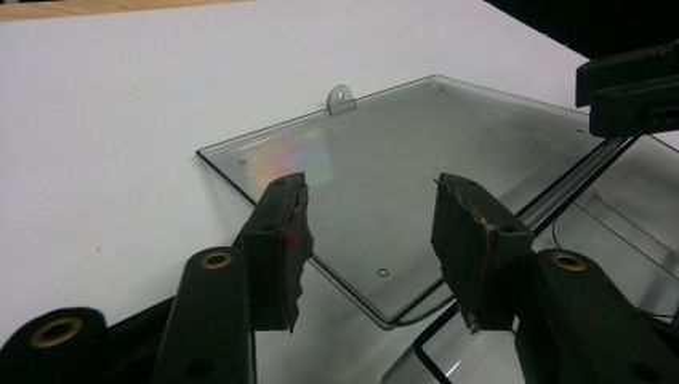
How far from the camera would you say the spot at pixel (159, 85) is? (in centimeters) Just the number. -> 20.0
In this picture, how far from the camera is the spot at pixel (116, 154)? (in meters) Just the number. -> 0.161
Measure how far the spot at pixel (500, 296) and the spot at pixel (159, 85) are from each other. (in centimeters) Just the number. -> 20.7
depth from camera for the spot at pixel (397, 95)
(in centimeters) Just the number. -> 24.0
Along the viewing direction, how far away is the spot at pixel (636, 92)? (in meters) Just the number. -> 0.152
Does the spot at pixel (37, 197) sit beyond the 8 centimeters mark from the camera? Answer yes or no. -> Yes
